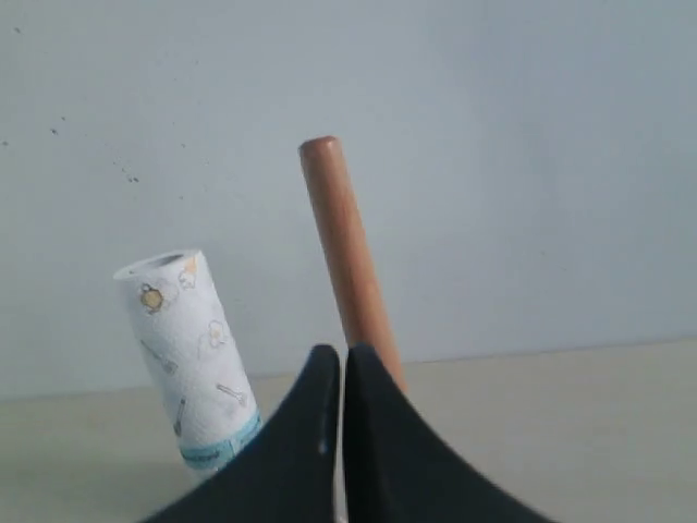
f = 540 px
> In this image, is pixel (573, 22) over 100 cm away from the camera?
nope
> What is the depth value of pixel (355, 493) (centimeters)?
approx. 8.9 cm
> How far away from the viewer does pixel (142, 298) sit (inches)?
approx. 18.1 in
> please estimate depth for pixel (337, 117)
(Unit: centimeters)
approx. 64.4 cm
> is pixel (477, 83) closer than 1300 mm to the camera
yep
